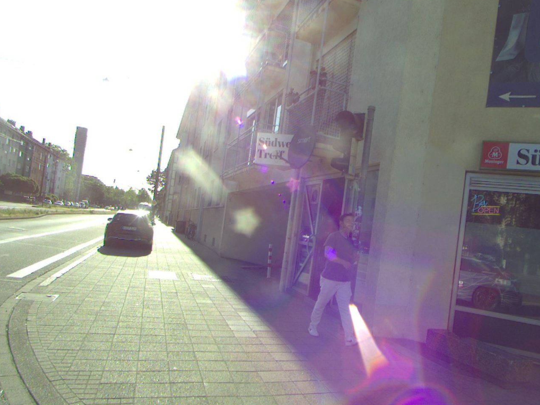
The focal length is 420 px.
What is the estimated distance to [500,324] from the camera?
5.85 meters

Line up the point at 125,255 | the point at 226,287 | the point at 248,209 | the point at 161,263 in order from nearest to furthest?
1. the point at 226,287
2. the point at 161,263
3. the point at 125,255
4. the point at 248,209

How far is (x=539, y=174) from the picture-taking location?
5.78m

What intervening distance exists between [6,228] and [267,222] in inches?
435

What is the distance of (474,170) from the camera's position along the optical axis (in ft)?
20.4

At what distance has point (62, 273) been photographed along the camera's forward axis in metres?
9.01

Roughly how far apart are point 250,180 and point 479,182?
29.6ft

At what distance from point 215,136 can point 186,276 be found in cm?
1442

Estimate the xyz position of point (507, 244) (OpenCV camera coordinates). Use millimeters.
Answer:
(3527, 592, 5996)

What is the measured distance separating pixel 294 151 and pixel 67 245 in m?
11.2

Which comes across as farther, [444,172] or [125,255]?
[125,255]

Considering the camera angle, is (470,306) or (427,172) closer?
(470,306)

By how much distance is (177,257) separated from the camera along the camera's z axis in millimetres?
15442

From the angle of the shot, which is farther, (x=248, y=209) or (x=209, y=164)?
(x=209, y=164)

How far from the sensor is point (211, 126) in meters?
25.7

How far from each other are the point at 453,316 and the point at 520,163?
2370 millimetres

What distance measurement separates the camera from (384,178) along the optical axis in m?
6.51

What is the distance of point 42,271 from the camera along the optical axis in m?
9.01

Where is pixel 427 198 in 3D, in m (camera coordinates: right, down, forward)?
(2.49, -0.07, 6.49)

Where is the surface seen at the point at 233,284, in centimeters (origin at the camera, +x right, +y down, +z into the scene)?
(-89, 193, 1017)

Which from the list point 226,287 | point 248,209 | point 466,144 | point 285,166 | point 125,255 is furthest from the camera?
point 248,209

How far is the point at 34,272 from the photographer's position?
8.86 meters

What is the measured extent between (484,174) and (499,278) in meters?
1.51
